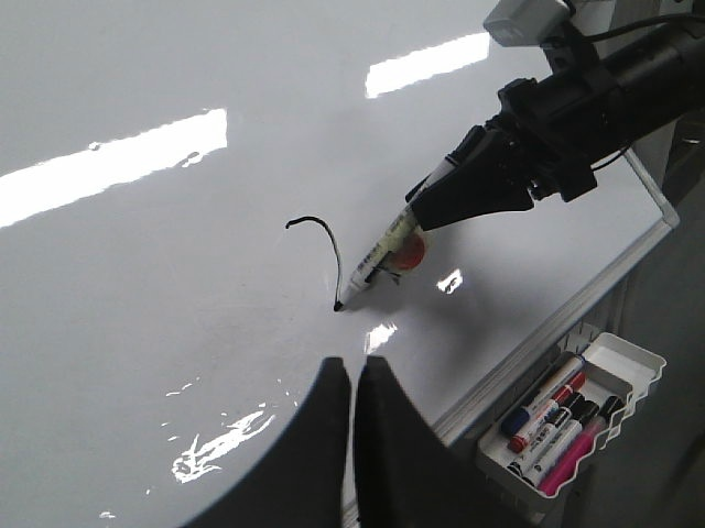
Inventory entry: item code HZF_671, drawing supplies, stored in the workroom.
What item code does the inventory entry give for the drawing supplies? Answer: HZF_671
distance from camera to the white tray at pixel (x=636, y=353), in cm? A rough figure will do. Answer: roughly 70 cm
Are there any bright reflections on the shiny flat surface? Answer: Yes, bright white glare shows in several places on the surface.
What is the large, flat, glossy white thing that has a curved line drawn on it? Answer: A whiteboard
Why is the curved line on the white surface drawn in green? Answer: It isn't green; the line is black.
